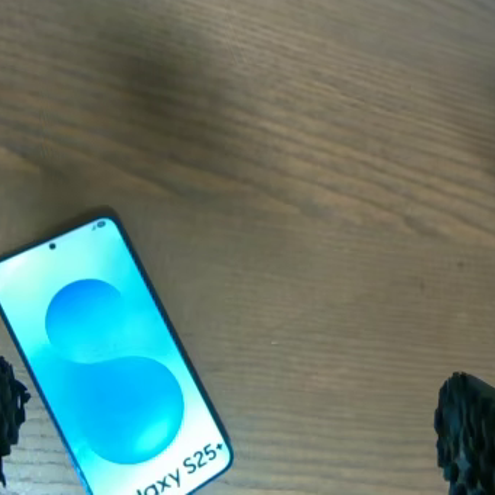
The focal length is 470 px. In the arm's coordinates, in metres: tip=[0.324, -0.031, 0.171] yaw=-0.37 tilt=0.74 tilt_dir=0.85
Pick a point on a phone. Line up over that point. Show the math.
Phone: at (135, 420)
Spot straight below the gripper: (132, 365)
Gap right in the image ~ 0.003 m
Gap up in the image ~ -0.028 m
Image right, in the arm's axes = (cos(yaw), sin(yaw)) = (cos(-0.37), sin(-0.37)) = (0.932, -0.362)
Image up, in the arm's axes = (-sin(yaw), cos(yaw)) = (0.362, 0.932)
Move = gap right * image right + gap up * image up = 0.003 * (0.932, -0.362) + (-0.028) * (0.362, 0.932) = (-0.007, -0.027) m
New position = tip + move = (0.324, -0.031) + (-0.007, -0.027) = (0.317, -0.058) m
Length of the move = sqrt((-0.007)**2 + (-0.027)**2) = 0.028 m
Already lined up (within 0.02 m)? 0.028 >= 0.02, so no
